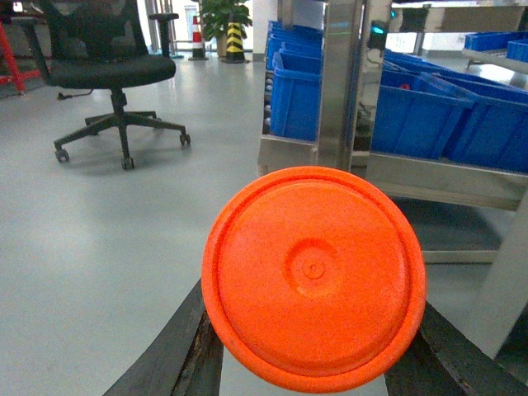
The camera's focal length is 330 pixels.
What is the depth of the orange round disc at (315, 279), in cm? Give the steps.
Real span ≈ 4.5 cm
Edges: (202, 279), (425, 279)
Span in pixels = 425 - 202 = 223 px
Depth = focal length * real span / span in pixels = 330 * 4.5 / 223 = 6.7 cm
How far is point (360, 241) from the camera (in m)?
0.07
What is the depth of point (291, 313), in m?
0.07
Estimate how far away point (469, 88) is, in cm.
110.2
